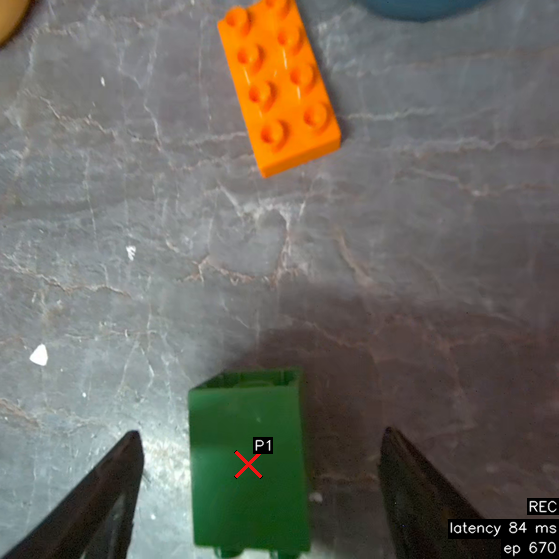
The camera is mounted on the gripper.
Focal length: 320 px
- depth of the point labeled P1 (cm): 8.4
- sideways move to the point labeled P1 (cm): left 0.1
